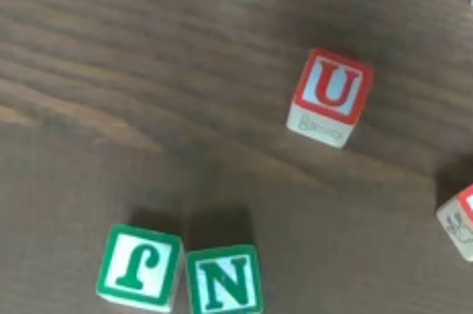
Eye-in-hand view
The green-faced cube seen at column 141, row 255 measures 3.1 cm across.
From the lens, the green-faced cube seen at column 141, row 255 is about 27.3 cm away.
